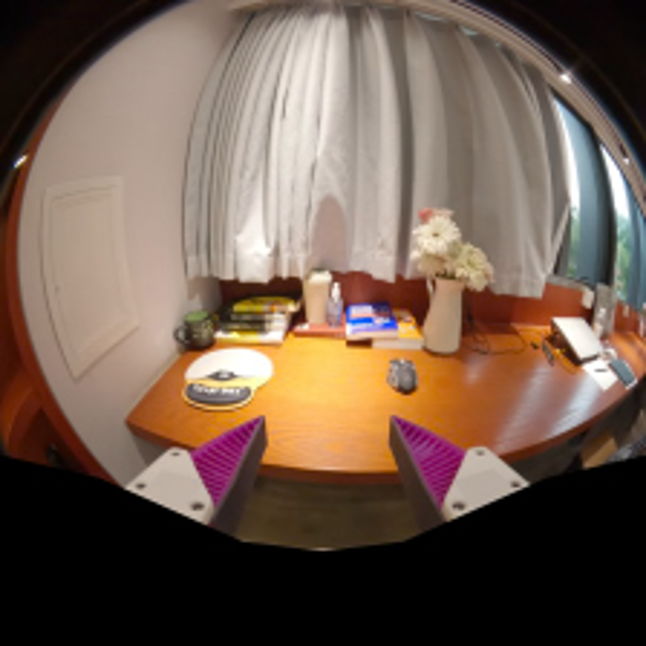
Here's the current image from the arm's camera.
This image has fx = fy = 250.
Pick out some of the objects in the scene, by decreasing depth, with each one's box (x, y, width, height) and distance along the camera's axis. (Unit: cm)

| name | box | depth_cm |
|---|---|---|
| book | [222, 297, 78, 20] | 78.1 |
| book | [346, 303, 52, 37] | 74.4 |
| book | [216, 314, 75, 18] | 73.9 |
| clear plastic bottle | [326, 283, 17, 43] | 73.8 |
| beige container | [303, 271, 29, 52] | 73.2 |
| book | [216, 329, 70, 17] | 73.0 |
| black cable | [467, 303, 61, 52] | 69.4 |
| book | [372, 309, 52, 40] | 69.3 |
| dark green mug | [173, 311, 40, 38] | 65.6 |
| white vase | [424, 277, 40, 78] | 64.9 |
| black computer mouse | [386, 358, 32, 37] | 53.6 |
| white flower | [447, 242, 46, 49] | 52.9 |
| white flower | [412, 213, 49, 47] | 52.7 |

